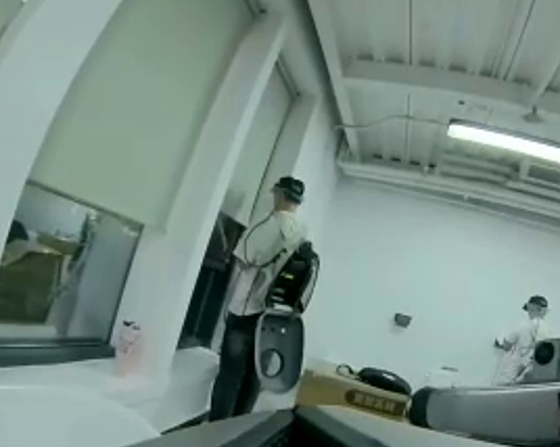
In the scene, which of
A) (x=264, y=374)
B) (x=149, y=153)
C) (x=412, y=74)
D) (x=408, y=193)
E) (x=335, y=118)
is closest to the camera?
(x=149, y=153)

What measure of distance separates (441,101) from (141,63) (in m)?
2.40

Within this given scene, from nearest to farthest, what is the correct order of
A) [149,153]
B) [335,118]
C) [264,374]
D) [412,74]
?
[149,153] → [264,374] → [412,74] → [335,118]

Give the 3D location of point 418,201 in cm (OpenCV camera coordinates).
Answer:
(164.7, -27.8, 354.9)

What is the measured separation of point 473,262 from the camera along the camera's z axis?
321.6 cm

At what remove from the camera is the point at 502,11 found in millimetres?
1442

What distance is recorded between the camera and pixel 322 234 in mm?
3547

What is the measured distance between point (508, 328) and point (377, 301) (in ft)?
5.15

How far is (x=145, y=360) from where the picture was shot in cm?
140.1

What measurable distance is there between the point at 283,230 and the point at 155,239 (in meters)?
0.67

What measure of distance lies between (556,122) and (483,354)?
2.48 m

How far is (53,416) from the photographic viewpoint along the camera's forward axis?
765mm

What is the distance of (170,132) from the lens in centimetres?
142.2

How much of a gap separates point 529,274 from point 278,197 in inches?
125.32

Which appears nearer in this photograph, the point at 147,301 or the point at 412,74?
the point at 147,301

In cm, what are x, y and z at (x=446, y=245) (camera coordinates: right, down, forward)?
(191.0, 23.5, 334.3)

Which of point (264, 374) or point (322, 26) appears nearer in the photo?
point (264, 374)

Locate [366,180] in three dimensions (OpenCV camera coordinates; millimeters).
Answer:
(1048, -531, 3739)

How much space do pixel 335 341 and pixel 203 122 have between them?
2.73 metres

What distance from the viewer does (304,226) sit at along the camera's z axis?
182.9 cm

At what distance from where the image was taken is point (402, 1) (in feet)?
5.56

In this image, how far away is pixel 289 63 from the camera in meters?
2.25

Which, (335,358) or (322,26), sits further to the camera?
(335,358)
